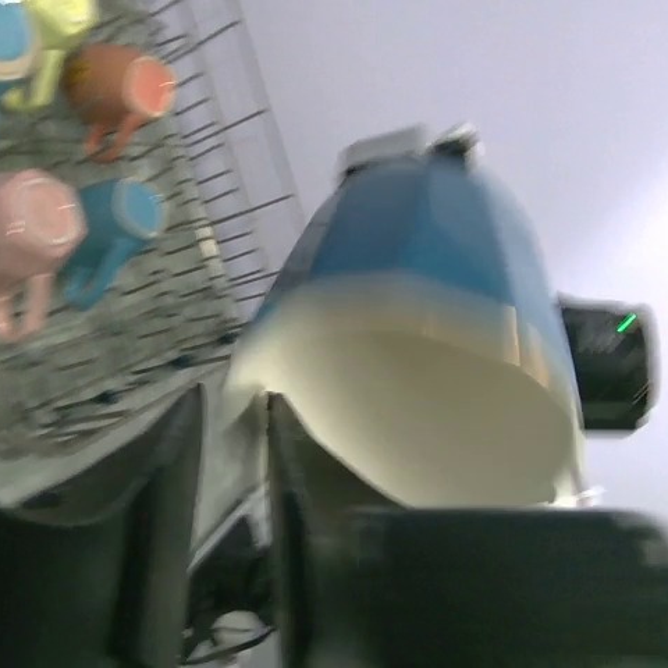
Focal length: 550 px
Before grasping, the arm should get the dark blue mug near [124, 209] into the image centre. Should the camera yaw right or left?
left
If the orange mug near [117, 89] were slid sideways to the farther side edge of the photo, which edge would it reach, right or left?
right
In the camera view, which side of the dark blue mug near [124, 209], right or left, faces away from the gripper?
left
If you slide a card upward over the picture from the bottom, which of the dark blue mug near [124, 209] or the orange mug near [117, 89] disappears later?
the orange mug
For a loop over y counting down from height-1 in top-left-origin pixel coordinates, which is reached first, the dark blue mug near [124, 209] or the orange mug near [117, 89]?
the dark blue mug
